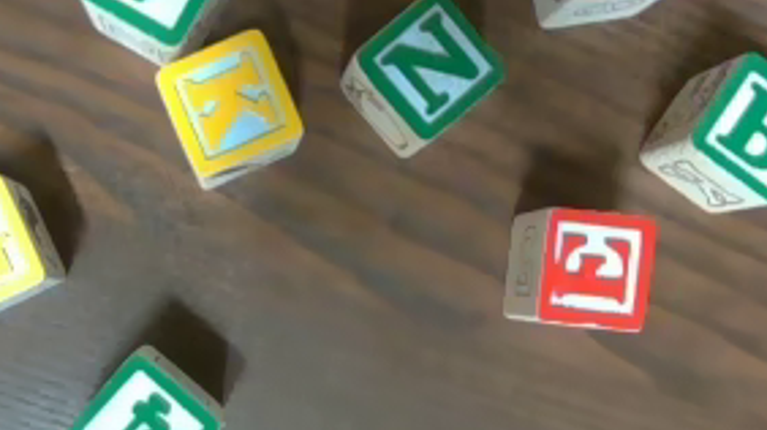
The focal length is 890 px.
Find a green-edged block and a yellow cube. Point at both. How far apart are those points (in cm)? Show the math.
Green-edged block: pixel (148, 428), depth ≈ 22.8 cm
Yellow cube: pixel (227, 93), depth ≈ 22.6 cm
Difference in the image plane ≈ 8.8 cm
Depth difference = 22.8 - 22.6 = 0.2 cm
Straight-line distance = √(difference in the image plane² + depth difference²) = √(8.8² + 0.2²) = 8.8 cm
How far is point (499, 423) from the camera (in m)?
0.261
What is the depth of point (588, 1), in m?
0.236
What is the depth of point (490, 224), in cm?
25.9
